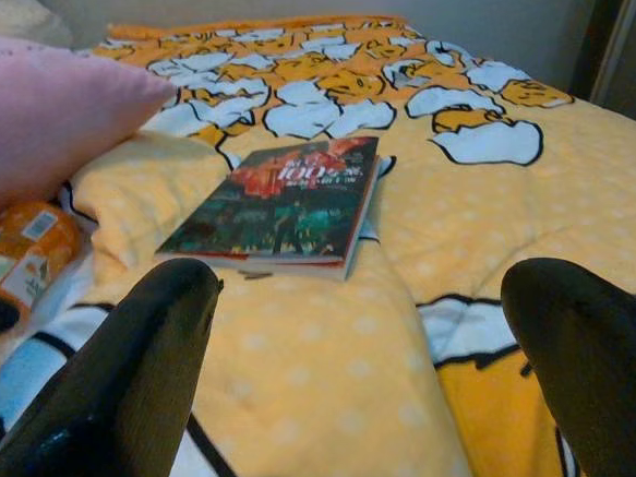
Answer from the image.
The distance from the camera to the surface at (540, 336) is 0.089 metres.
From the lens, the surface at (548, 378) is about 0.088 metres away.
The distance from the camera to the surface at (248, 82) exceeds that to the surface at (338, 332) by 0.540 metres.
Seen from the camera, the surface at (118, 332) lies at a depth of 0.069 metres.
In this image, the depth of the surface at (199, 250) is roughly 0.317 metres.
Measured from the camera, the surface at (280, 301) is 0.254 metres away.
